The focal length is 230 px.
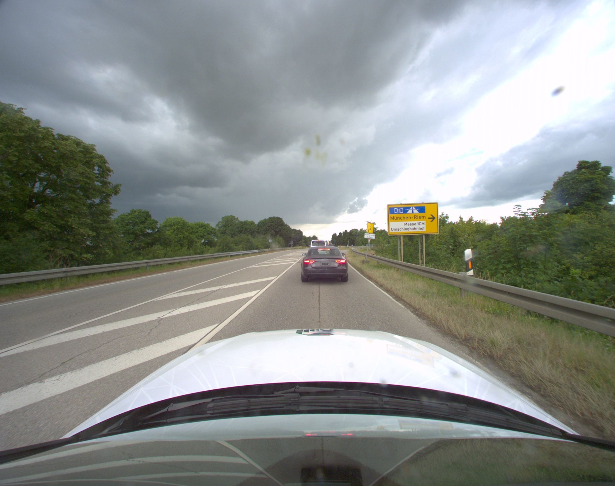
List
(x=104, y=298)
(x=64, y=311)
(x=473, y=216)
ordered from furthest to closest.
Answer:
(x=473, y=216), (x=104, y=298), (x=64, y=311)

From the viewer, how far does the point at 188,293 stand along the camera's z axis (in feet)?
23.6

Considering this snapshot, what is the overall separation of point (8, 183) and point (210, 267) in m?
9.18

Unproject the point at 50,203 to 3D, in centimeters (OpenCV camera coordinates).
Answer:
(-1440, -209, 1268)

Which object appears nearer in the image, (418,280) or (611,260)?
(418,280)

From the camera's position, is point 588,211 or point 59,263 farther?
point 588,211

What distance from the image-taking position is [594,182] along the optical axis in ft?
50.2

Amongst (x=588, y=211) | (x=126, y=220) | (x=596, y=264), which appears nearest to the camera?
(x=596, y=264)

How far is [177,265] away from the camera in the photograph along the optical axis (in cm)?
1565

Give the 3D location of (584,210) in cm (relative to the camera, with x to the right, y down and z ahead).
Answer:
(1618, -184, 1365)

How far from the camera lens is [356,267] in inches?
544

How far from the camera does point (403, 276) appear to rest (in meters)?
8.70

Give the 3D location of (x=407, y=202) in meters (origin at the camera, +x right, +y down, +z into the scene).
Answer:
(4.70, -1.93, 11.38)

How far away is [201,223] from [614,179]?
242 ft

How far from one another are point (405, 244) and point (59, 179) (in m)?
38.4

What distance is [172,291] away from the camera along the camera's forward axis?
7669 millimetres

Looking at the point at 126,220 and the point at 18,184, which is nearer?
the point at 18,184

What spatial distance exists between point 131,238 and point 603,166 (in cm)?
5653

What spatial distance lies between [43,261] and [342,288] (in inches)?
481

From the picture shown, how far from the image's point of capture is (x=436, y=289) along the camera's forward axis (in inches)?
239

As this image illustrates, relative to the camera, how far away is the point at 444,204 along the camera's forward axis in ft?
35.0

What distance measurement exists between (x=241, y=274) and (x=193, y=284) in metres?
3.05

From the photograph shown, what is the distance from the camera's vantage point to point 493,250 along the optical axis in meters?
6.90
